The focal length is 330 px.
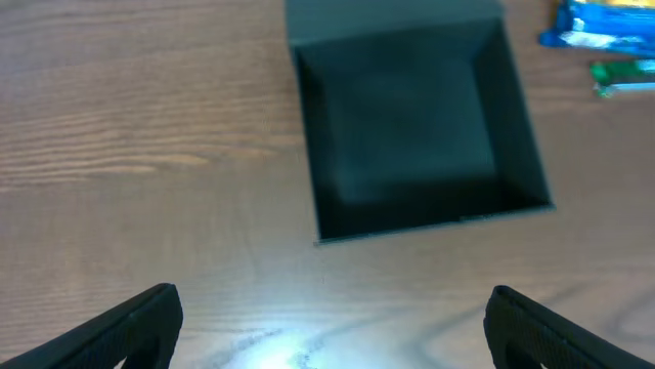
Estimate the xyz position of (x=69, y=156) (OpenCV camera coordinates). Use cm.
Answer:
(-29.4, -3.2, 37.0)

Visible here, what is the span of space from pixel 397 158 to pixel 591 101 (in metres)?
0.23

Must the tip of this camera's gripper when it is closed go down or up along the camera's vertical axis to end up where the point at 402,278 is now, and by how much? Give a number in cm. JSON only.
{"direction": "down", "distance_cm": 6.1}

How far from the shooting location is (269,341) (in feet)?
1.09

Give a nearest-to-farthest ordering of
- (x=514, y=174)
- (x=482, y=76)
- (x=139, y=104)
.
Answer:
(x=514, y=174)
(x=482, y=76)
(x=139, y=104)

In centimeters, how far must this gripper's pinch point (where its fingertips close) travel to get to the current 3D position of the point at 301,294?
25.7

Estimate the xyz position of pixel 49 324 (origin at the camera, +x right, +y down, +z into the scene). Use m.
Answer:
(-0.290, 0.144, 0.340)

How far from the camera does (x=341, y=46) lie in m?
0.31

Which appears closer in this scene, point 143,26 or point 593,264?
point 593,264

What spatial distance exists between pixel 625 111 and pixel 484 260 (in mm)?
233

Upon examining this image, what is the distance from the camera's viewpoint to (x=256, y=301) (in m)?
0.34

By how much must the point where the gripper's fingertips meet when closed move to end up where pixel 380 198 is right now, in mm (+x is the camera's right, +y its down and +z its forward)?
(53, -20, 256)

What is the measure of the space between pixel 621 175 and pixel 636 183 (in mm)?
16

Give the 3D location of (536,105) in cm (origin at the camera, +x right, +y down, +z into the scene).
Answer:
(23.0, -8.9, 36.8)

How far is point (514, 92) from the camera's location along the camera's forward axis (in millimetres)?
294

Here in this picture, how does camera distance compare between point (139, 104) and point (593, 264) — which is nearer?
point (593, 264)

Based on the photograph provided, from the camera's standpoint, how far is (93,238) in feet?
1.16

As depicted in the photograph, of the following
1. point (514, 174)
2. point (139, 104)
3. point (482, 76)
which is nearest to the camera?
point (514, 174)

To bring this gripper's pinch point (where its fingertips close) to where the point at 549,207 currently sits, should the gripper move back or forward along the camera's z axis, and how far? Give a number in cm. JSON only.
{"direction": "forward", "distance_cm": 17.2}

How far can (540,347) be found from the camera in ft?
0.23

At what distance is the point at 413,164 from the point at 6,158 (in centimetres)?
45.6

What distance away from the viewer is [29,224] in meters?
0.36

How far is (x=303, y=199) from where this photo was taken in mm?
355

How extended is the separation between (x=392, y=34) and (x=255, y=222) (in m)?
0.23

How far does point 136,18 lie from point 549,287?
0.55 meters

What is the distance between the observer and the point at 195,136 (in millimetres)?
370
